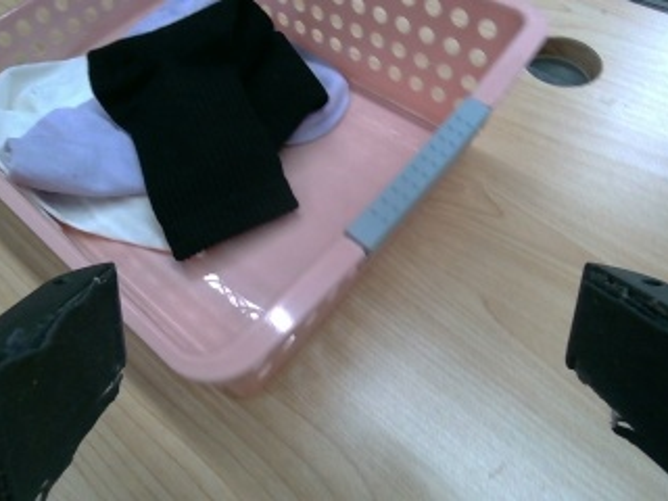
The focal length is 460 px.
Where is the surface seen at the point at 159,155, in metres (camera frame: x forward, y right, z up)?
(0.248, -0.098, 0.053)

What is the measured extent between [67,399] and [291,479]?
147mm

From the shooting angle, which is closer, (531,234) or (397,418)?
(397,418)

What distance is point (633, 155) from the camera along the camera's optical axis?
0.270 metres

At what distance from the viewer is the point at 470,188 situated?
26.0cm

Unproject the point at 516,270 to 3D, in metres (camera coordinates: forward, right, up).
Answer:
(0.236, 0.092, -0.010)

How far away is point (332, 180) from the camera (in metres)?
0.262

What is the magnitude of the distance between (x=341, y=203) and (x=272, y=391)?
10.8cm

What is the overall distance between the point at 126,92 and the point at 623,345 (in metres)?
0.266

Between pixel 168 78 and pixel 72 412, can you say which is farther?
pixel 168 78

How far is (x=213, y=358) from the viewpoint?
0.429 feet

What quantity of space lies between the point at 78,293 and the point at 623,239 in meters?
0.259

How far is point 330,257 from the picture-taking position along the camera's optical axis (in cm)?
14.7

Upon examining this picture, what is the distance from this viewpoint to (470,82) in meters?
0.246

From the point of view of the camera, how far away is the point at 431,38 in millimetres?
242

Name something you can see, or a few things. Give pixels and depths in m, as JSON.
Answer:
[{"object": "basket", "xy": [280, 322], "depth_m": 0.137}, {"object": "black sock", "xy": [207, 115], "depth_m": 0.252}]

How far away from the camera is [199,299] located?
0.227 m

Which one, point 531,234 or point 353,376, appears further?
point 531,234
